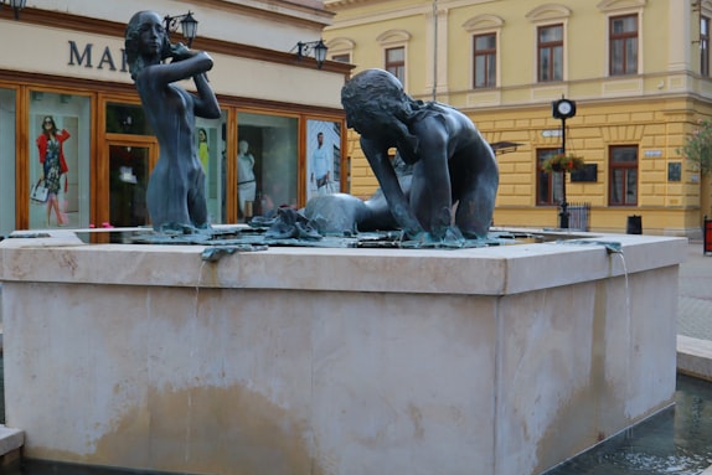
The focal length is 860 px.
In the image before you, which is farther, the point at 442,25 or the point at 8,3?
the point at 442,25

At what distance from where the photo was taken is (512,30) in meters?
33.4

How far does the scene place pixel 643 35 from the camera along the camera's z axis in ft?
101

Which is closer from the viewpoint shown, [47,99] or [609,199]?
[47,99]

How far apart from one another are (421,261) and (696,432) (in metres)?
2.43

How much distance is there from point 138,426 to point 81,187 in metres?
11.1

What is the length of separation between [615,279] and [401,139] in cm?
142

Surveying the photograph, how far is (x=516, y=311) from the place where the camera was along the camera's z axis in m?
3.72

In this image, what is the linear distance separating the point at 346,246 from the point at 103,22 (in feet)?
36.5

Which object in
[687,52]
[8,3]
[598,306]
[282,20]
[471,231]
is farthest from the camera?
[687,52]

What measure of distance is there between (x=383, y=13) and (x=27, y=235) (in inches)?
1275

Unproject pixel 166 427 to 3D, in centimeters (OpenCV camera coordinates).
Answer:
(-91, 91, 405)

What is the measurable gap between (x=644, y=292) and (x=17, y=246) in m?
3.46

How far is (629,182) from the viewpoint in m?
31.1

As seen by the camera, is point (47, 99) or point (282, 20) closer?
point (47, 99)

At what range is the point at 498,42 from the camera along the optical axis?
111 feet

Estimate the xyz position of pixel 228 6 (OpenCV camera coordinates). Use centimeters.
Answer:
(-250, -453, 1669)

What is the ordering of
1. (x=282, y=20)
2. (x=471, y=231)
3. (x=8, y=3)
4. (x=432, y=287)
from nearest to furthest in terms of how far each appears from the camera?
(x=432, y=287), (x=471, y=231), (x=8, y=3), (x=282, y=20)

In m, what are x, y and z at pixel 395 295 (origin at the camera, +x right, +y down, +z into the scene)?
(0.16, 0.25, 3.68)

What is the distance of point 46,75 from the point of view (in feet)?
44.5

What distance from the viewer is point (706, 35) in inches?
1245

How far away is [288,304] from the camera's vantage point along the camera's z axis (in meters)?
3.80

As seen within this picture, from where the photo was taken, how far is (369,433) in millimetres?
3774
